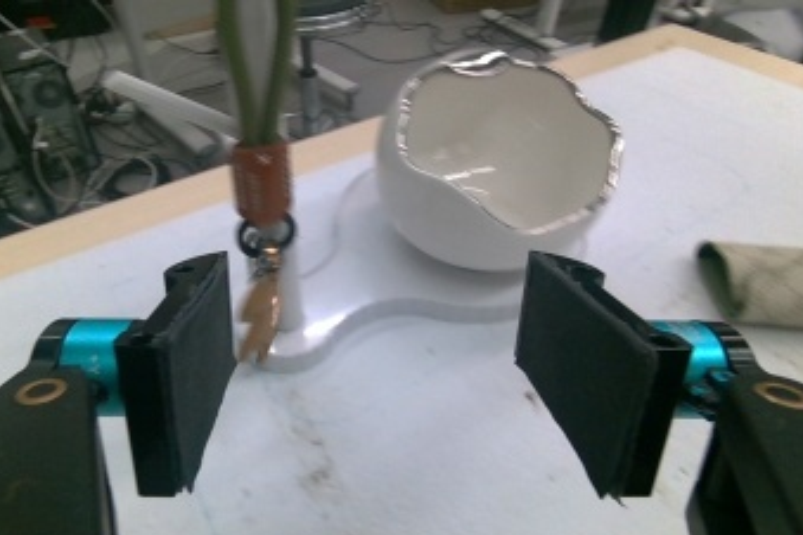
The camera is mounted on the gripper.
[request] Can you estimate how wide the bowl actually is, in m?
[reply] 0.127 metres
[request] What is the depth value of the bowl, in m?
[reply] 0.339 metres
